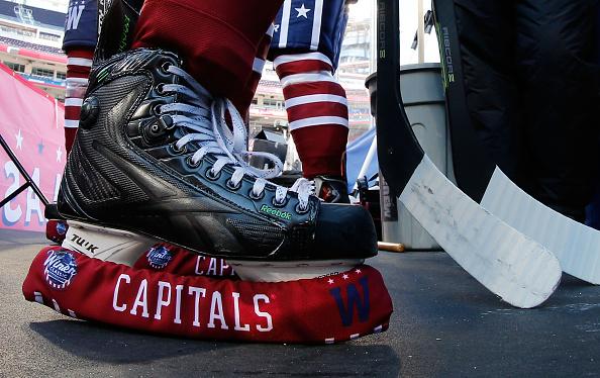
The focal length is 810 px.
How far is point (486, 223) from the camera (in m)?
0.862
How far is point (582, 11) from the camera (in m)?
1.164
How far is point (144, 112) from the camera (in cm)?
69.7
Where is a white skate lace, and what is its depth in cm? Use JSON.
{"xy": [224, 139], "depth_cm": 73.5}
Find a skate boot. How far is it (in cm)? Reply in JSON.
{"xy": [191, 182], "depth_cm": 67.7}
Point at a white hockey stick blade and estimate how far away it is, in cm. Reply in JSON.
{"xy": [481, 240], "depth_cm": 86.8}
